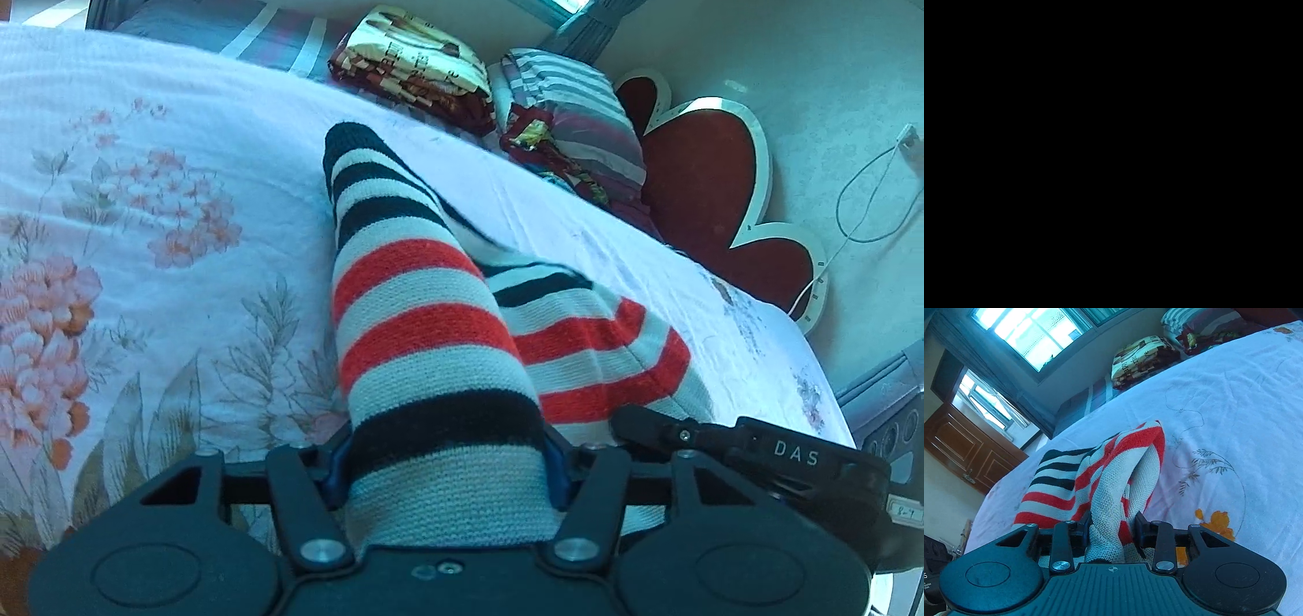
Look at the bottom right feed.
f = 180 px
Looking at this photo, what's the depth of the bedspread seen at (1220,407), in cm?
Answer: Approximately 20.4 cm.
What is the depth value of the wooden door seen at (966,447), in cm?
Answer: I'd estimate 170.0 cm.
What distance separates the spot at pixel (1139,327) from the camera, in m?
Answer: Depth: 1.237 m.
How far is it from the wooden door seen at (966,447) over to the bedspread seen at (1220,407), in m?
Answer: About 2.544 m apart.
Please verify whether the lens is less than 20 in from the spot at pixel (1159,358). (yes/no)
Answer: no
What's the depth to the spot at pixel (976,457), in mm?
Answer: Roughly 1802 mm.
